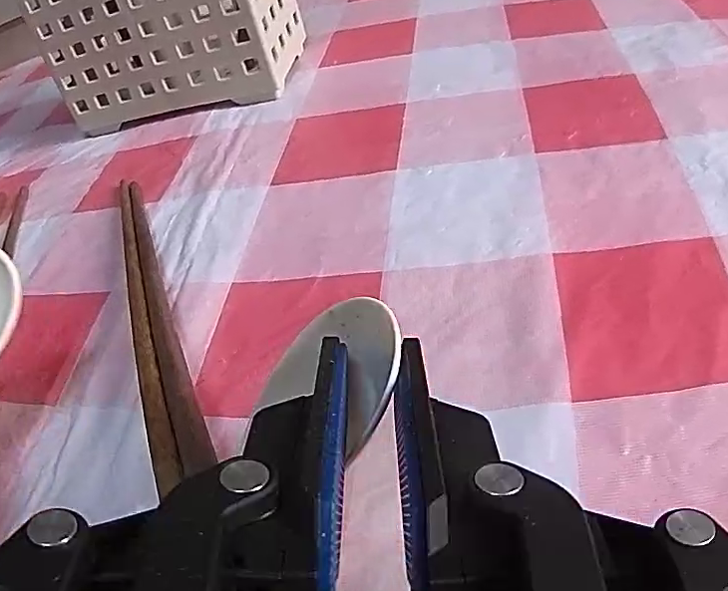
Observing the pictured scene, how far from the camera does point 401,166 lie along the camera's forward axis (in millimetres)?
248

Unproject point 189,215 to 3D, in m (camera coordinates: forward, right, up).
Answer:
(0.259, -0.075, 0.033)

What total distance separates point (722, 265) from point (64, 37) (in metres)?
0.342

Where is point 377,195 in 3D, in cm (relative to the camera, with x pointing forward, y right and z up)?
(23.8, 0.5, 3.9)

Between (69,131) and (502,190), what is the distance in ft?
0.984

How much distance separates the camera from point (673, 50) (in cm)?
26.6

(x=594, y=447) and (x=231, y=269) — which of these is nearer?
(x=594, y=447)

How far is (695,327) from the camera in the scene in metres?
0.159

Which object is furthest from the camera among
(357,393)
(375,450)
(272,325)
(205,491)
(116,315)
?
(116,315)

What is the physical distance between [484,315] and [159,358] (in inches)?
4.02

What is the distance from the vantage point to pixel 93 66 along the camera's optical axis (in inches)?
12.36

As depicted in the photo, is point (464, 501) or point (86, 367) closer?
point (464, 501)

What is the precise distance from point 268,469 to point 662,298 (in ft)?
0.453

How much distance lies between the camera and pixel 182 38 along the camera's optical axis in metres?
0.297

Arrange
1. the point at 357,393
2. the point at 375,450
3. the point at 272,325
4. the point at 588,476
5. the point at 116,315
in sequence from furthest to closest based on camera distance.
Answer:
the point at 116,315, the point at 272,325, the point at 375,450, the point at 588,476, the point at 357,393

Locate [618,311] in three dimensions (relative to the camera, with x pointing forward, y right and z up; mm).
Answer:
(171, 75, -6)

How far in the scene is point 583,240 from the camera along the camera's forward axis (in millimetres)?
194

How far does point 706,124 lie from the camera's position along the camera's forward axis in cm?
21.9

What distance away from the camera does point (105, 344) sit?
214mm

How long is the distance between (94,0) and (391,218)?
211 mm

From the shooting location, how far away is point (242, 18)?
0.286 meters

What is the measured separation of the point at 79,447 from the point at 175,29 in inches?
8.69

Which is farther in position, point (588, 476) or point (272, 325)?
point (272, 325)
